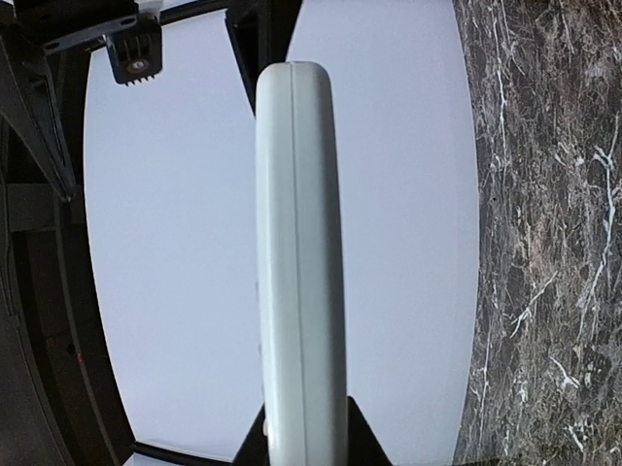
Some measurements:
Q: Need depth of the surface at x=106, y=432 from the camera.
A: 233.7 cm
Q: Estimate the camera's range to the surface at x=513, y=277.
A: 43.5 cm
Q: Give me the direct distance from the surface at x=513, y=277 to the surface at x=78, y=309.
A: 281.5 cm
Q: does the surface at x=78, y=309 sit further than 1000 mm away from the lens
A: yes
